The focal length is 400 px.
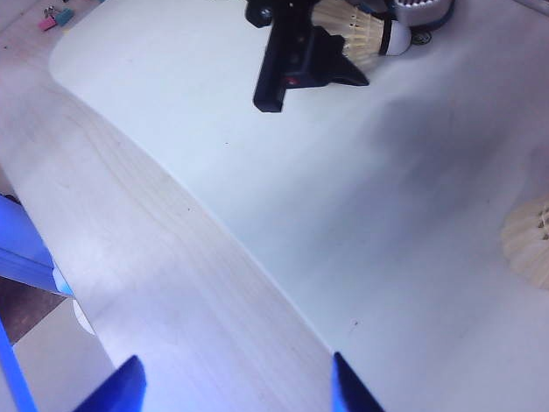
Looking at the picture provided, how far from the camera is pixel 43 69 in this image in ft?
1.813

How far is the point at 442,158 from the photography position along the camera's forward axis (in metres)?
0.285

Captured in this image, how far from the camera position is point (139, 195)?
421 mm

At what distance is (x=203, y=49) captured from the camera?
40.3 centimetres

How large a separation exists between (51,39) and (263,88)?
501 mm

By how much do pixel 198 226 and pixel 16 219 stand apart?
0.734 metres

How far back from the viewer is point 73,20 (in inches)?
22.22

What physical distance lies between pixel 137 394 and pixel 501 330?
216 mm

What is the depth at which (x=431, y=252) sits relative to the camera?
26.1cm

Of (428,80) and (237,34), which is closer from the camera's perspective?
(428,80)

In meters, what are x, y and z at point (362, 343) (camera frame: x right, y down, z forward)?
(0.055, 0.086, 0.251)

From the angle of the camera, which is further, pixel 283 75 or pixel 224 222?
pixel 224 222

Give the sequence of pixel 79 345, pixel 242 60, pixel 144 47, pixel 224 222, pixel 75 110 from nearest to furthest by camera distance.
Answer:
pixel 224 222
pixel 242 60
pixel 144 47
pixel 75 110
pixel 79 345

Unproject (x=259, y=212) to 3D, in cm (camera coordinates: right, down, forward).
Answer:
(-1.2, 0.5, 30.9)

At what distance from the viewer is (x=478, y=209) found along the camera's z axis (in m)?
0.264

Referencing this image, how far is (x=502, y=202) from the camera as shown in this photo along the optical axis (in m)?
0.261

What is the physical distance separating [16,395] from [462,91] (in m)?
0.464

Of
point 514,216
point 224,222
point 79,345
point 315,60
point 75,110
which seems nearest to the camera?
point 315,60

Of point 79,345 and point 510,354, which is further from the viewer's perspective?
point 79,345

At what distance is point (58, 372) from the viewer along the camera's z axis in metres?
1.220

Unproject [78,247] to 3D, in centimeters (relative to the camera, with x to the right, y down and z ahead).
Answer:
(-20.3, 4.3, 41.6)

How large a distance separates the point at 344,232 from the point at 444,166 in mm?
85

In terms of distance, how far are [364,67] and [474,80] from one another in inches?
3.39
